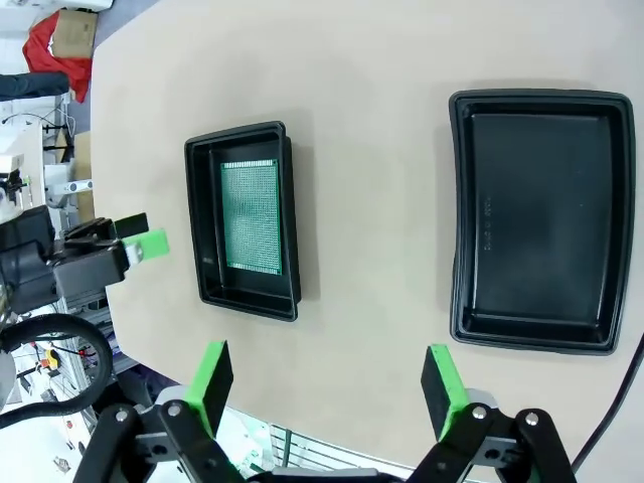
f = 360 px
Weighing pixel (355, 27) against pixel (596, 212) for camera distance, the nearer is pixel (596, 212).
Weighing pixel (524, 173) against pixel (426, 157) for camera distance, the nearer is pixel (524, 173).
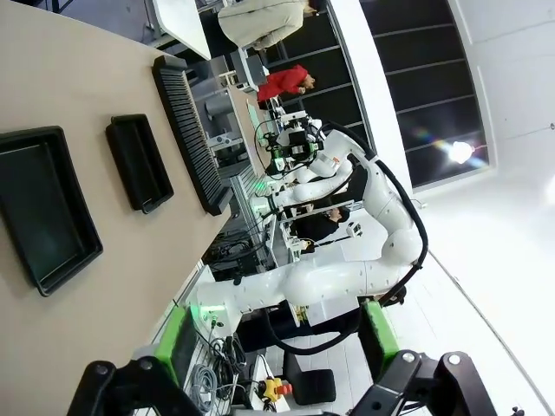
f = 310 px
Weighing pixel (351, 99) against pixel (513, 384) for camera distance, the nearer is pixel (513, 384).
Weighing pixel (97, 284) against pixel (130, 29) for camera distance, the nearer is pixel (97, 284).
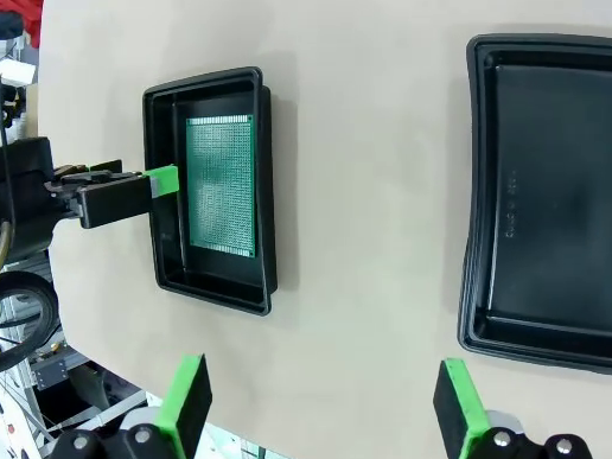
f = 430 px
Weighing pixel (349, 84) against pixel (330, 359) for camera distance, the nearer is pixel (349, 84).
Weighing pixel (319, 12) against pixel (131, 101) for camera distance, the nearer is pixel (319, 12).
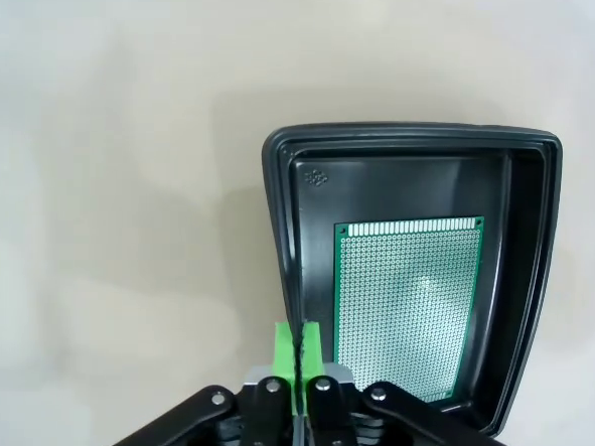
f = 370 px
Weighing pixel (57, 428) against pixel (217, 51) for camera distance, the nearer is pixel (217, 51).
